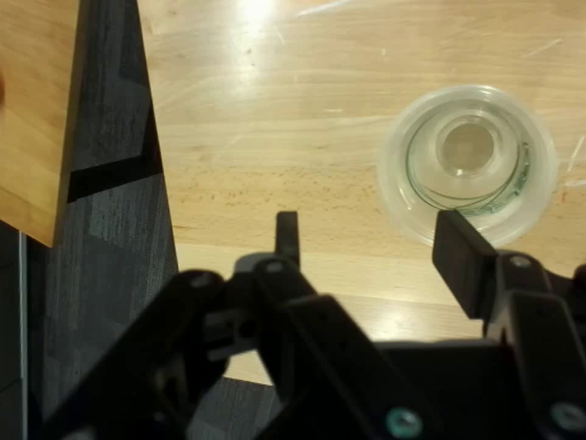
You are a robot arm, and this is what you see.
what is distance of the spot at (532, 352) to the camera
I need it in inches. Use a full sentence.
In camera coordinates, the spot at (532, 352) has a depth of 3.2 in.
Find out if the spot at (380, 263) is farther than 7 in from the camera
yes
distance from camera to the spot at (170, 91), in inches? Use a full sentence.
The camera depth at the spot at (170, 91) is 17.8 in.
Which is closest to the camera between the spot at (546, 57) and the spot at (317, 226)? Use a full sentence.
The nearer to the camera, of the spot at (546, 57) and the spot at (317, 226), is the spot at (546, 57).
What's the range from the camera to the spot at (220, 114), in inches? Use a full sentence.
The camera depth at the spot at (220, 114) is 17.3 in.
